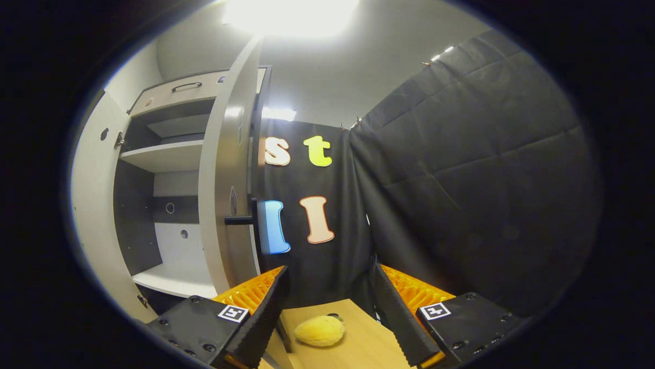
A string stretched from the spot at pixel [236, 301] to the spot at pixel [223, 265] would measure 43mm.
The direct distance between the spot at pixel [331, 157] and the spot at pixel [417, 115] works out to 605mm.
The distance between the lens and the spot at pixel [283, 154] is 951mm.
Measured point to point, the spot at pixel [283, 154] and the spot at pixel [415, 293] are 958mm apart.
The spot at pixel [417, 115] sits deeper in the scene than the spot at pixel [223, 265], by 584mm.
